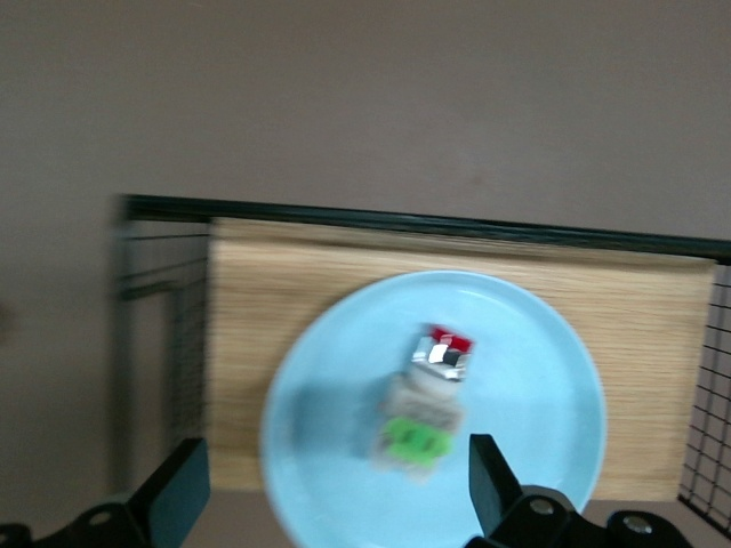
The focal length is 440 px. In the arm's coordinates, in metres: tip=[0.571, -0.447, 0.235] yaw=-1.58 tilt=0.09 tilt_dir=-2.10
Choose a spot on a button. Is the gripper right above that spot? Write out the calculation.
Button: pixel (418, 442)
Spot straight below the gripper: (338, 366)
Offset right in the image ~ 0.044 m
Offset up in the image ~ -0.045 m
Image right, in the arm's axes = (cos(yaw), sin(yaw)) = (cos(-1.58), sin(-1.58)) = (-0.009, -1.000)
Image up, in the arm's axes = (-sin(yaw), cos(yaw)) = (1.000, -0.009)
Move = offset right * image right + offset up * image up = 0.044 * (-0.009, -1.000) + (-0.045) * (1.000, -0.009) = (-0.045, -0.044) m
New position = tip + move = (0.571, -0.447) + (-0.045, -0.044) = (0.526, -0.491) m
Distance to move = sqrt((-0.045)**2 + (-0.044)**2) = 0.063 m
Lined up (within 0.02 m)? 0.063 >= 0.02, so no
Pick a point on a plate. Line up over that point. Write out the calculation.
Plate: pixel (343, 457)
Spot straight below the gripper: (338, 366)
Offset right in the image ~ 0.001 m
Offset up in the image ~ -0.056 m
Image right, in the arm's axes = (cos(yaw), sin(yaw)) = (cos(-1.58), sin(-1.58)) = (-0.009, -1.000)
Image up, in the arm's axes = (-sin(yaw), cos(yaw)) = (1.000, -0.009)
Move = offset right * image right + offset up * image up = 0.001 * (-0.009, -1.000) + (-0.056) * (1.000, -0.009) = (-0.056, 0.000) m
New position = tip + move = (0.571, -0.447) + (-0.056, 0.000) = (0.515, -0.447) m
Distance to move = sqrt((-0.056)**2 + 0.000**2) = 0.056 m
Lined up before moving (within 0.02 m)? 0.056 >= 0.02, so no
